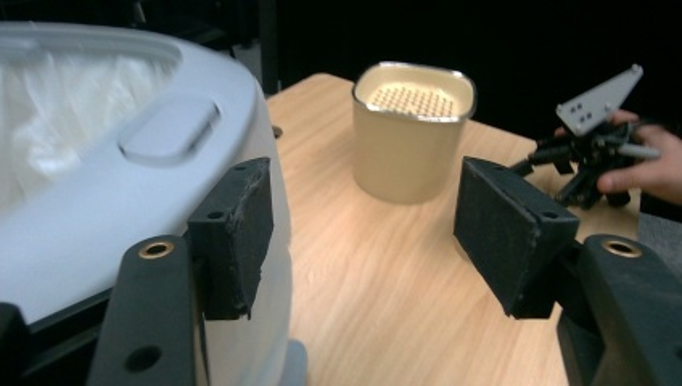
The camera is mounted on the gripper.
In this photo, of pixel 623,174 and the bin wall at pixel 121,185, the more distant one is pixel 623,174.
From the camera's viewpoint, the farther of pixel 386,148 and pixel 52,180 is pixel 386,148.
By my estimate, pixel 401,137 is three hundred eighty-nine millimetres from the camera.
The nearer to the camera, of pixel 443,37 and pixel 195,163, is pixel 195,163.
